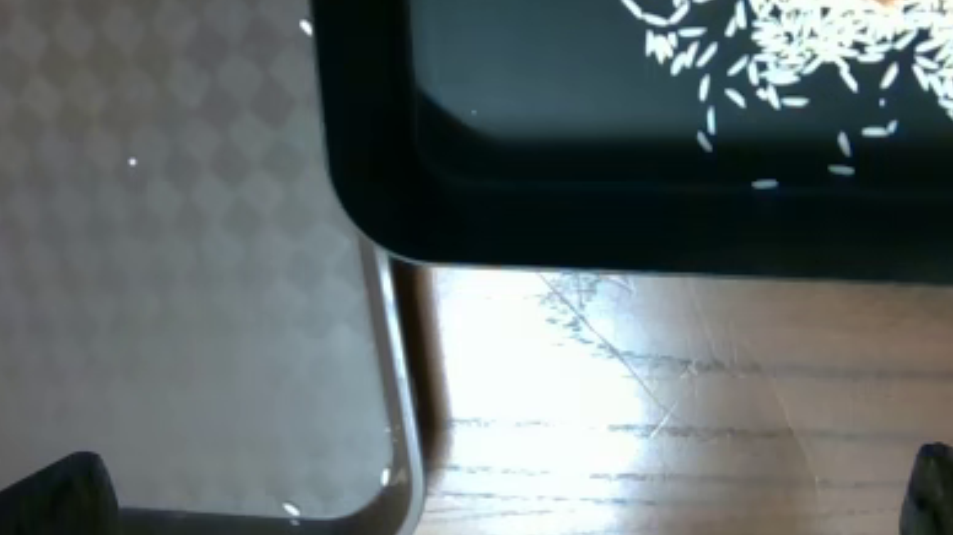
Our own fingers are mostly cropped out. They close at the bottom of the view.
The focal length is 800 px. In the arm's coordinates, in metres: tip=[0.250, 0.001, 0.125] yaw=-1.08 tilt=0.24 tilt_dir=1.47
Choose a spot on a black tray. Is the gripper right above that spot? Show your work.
Black tray: at (514, 155)
Going straight down, the gripper lands at: (588, 230)
Offset right in the image ≈ -0.024 m
Offset up in the image ≈ 0.015 m
Image right, in the arm's axes = (cos(yaw), sin(yaw)) = (cos(-1.08), sin(-1.08)) = (0.471, -0.882)
Image up, in the arm's axes = (-sin(yaw), cos(yaw)) = (0.882, 0.471)
Move = offset right × image right + offset up × image up = -0.024 × (0.471, -0.882) + 0.015 × (0.882, 0.471) = (0.002, 0.028) m
New position = tip + move = (0.250, 0.001) + (0.002, 0.028) = (0.252, 0.029) m
Distance to move = √(0.002² + 0.028²) = 0.028 m
Lined up (within 0.02 m)? 0.028 ≥ 0.02, so no
